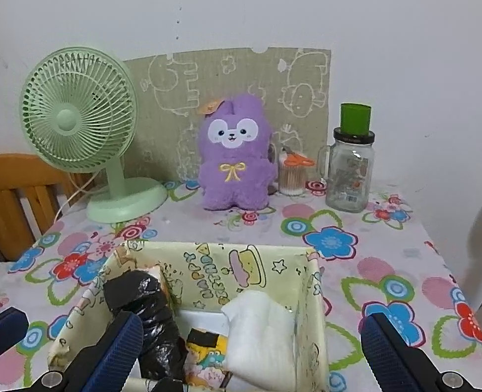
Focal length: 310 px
The purple plush at <236, 156> further away than the rolled cloth at <262, 344>? Return JSON.
Answer:
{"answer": true}
depth of pixel <385, 129>
[cm] A rough figure will do. Return JSON.
Answer:
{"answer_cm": 59}
So which is further, pixel <41, 87> or pixel <466, 228>? Return JSON.
Answer:
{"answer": "pixel <466, 228>"}
Guess how far pixel <249, 68> is from the lens. [cm] A rough figure will do. Return JSON.
Answer:
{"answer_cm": 58}
Which has the lower depth value, pixel <385, 247> or pixel <408, 177>? Return JSON.
Answer:
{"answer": "pixel <385, 247>"}
distance from camera to pixel <446, 276> in cm? A rough figure will do. Return JSON.
Answer:
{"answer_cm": 35}
